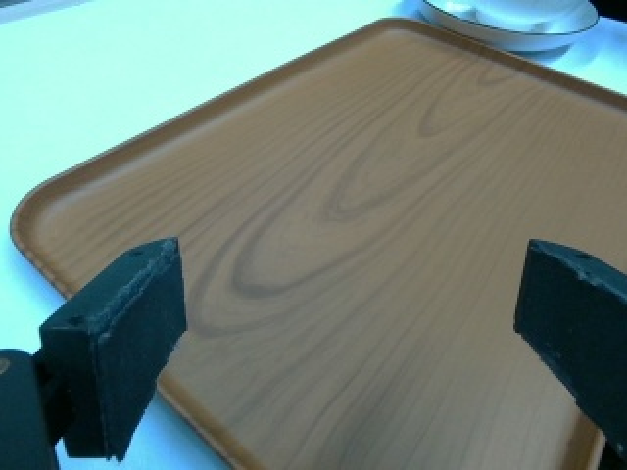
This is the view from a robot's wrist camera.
the spot at (367,132) vs the spot at (482,30) closest: spot at (367,132)
farthest of the spot at (373,81) and the spot at (77,376): spot at (373,81)
the spot at (96,73) distance to camera (mm): 323
viewer distance to the spot at (588,279) (mm): 79
